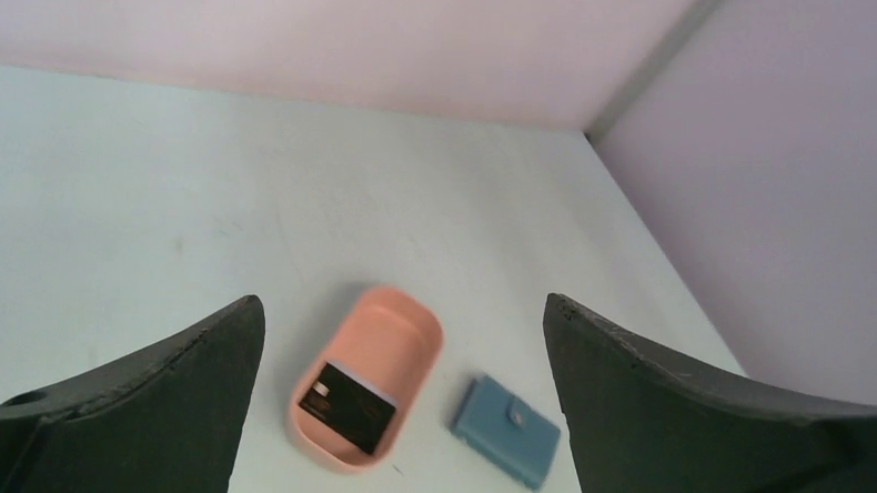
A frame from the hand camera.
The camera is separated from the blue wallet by 49.6 centimeters.
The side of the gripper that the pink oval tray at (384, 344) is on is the left.
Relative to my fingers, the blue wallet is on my right.
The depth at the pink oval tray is 51.5 centimeters.
